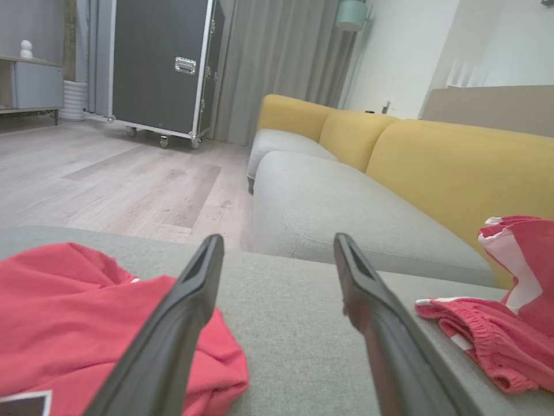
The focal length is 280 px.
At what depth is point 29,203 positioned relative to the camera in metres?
1.088

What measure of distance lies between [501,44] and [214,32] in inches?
80.26

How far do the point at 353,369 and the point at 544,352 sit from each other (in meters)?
0.181

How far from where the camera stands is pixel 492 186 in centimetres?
79.3

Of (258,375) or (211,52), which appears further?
(211,52)

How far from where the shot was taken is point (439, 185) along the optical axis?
1.012 metres

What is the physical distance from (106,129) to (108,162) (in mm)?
1114

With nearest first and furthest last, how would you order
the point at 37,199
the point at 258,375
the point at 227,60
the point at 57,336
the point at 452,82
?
the point at 57,336
the point at 258,375
the point at 37,199
the point at 452,82
the point at 227,60

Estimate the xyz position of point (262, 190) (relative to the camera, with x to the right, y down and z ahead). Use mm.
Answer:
(-52, -62, 1053)

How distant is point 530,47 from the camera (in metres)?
1.365

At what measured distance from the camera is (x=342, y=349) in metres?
0.246

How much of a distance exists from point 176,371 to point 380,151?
1.616m

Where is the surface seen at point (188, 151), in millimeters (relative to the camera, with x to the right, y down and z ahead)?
(-780, -493, 2508)

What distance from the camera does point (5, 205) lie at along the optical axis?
1021 millimetres

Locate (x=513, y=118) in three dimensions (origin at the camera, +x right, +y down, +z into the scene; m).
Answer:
(0.953, -0.361, 1.121)

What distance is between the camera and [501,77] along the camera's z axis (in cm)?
150.8

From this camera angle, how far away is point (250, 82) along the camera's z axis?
329.3 cm

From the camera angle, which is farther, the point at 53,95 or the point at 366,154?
the point at 53,95

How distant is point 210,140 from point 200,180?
1.538 meters

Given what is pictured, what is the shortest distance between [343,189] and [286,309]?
0.669 metres

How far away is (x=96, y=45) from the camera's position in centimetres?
291.8

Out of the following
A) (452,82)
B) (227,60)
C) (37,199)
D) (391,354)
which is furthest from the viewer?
(227,60)
